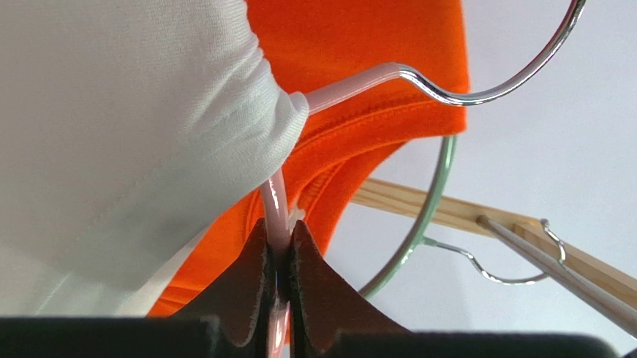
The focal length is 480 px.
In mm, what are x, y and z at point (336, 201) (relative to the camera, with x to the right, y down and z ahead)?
(10, 13, 286)

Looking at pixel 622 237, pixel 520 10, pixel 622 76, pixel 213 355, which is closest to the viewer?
pixel 213 355

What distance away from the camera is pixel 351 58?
21.5 cm

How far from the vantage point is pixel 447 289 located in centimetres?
71.4

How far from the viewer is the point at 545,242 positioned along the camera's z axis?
0.34 m

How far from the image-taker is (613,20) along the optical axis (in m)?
0.42

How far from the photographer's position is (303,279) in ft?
0.32

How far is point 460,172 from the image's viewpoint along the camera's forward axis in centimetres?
52.7

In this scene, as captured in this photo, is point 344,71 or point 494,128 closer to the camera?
point 344,71

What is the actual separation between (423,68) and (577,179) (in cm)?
38.5

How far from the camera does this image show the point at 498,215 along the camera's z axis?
1.292 ft

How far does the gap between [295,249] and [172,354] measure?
0.08 meters

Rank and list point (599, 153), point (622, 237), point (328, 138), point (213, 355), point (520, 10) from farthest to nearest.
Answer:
point (622, 237), point (599, 153), point (520, 10), point (328, 138), point (213, 355)

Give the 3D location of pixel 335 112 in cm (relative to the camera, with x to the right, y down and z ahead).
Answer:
(0.8, -3.2, 23.1)

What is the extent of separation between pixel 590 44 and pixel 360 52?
1.040 feet

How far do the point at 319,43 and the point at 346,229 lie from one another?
438mm

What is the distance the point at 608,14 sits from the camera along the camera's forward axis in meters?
0.41

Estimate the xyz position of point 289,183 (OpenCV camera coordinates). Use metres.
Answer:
(-0.017, 0.002, 0.263)

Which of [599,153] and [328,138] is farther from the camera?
[599,153]

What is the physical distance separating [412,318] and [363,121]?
60.9 cm

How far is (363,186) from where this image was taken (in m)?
0.40

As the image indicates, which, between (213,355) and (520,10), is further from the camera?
(520,10)

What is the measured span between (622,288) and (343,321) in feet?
0.74
